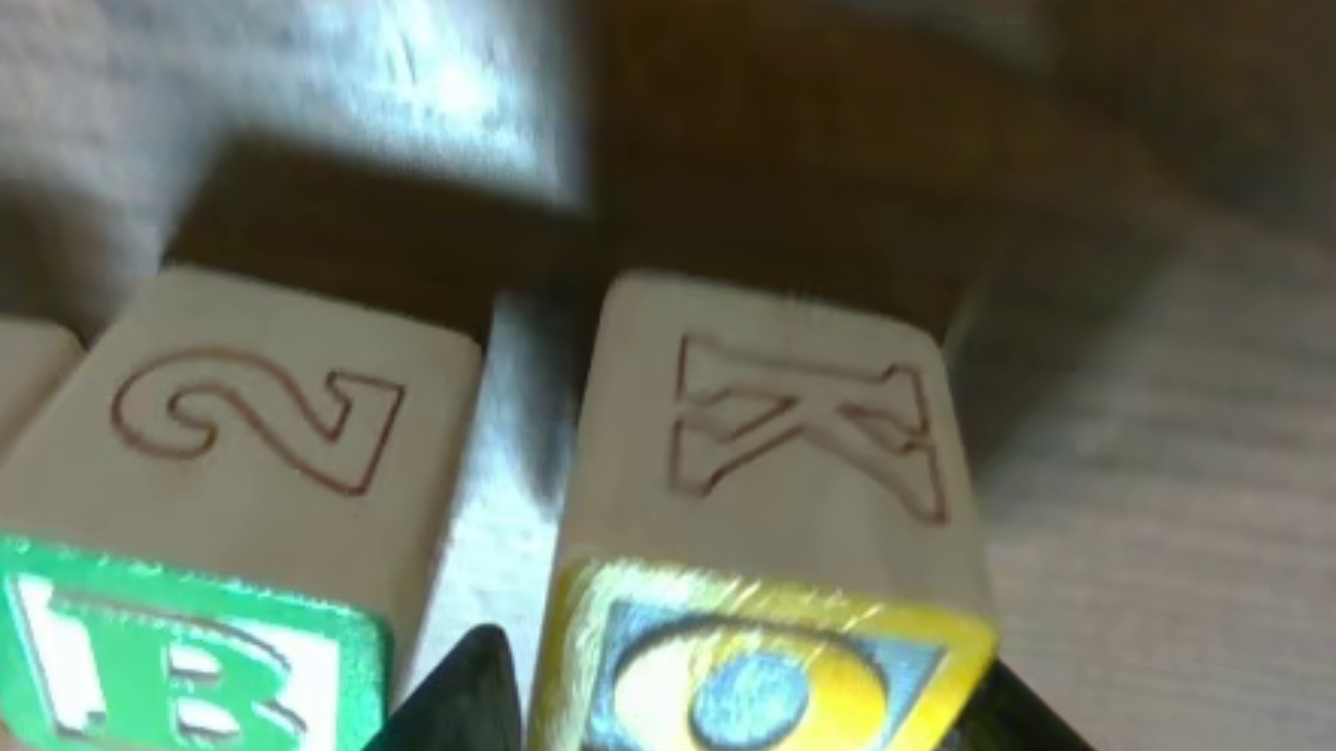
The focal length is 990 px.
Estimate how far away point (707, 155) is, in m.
0.077
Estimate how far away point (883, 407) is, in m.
0.077
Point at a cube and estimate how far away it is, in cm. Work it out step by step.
Position in the image: (771, 637)
Endpoints: (566, 519), (986, 594)
Apparent size = sqrt((986 - 566)^2 + (594 - 519)^2) = 427 px
Physical size: about 2.9 cm
Distance from the camera = focal length * physical size / apparent size = 990 * 2.9 / 427 = 6.7 cm
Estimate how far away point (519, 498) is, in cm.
10.4
